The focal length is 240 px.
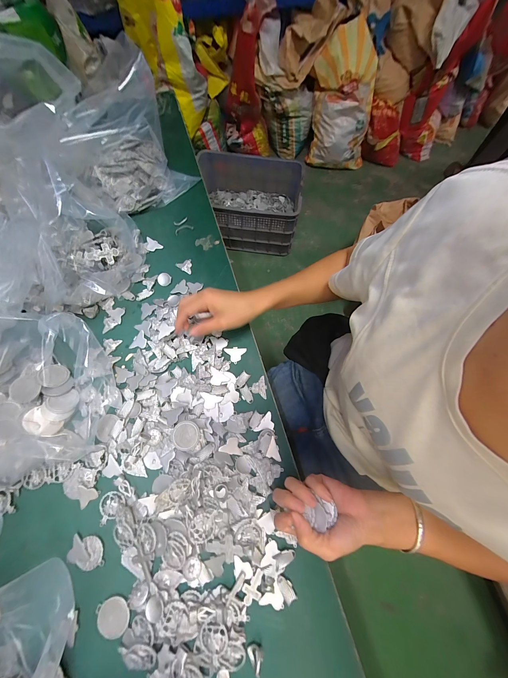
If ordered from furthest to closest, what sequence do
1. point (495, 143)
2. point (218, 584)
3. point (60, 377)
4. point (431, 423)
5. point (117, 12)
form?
point (117, 12) → point (495, 143) → point (60, 377) → point (218, 584) → point (431, 423)

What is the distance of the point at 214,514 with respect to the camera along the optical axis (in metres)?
0.317

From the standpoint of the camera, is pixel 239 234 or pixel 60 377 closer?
pixel 60 377

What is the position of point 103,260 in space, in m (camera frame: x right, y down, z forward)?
(-0.266, -0.138, 0.424)

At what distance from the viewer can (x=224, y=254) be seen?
465 mm

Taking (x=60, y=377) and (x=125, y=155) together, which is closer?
(x=60, y=377)

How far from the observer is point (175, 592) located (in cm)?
30.4

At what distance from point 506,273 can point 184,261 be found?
43.4 cm

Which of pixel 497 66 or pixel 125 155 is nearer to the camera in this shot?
pixel 125 155

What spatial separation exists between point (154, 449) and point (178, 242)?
37.2 centimetres

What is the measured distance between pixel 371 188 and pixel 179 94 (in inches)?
46.73

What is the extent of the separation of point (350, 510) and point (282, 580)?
5.41 inches

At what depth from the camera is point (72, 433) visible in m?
0.364

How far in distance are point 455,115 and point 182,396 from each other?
7.644 ft

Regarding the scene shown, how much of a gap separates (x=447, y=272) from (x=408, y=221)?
0.219 feet

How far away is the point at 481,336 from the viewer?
175 mm

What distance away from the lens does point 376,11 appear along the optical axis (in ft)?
3.986

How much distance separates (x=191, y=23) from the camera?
46.01 inches

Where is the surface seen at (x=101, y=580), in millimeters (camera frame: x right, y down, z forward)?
(-198, 313, 312)

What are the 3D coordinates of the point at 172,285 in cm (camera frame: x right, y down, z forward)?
(-15.2, -10.0, 44.7)

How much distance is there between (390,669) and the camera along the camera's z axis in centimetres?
78.0

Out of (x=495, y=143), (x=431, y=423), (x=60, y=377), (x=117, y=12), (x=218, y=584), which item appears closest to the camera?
(x=431, y=423)

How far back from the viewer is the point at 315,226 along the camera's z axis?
4.677 feet
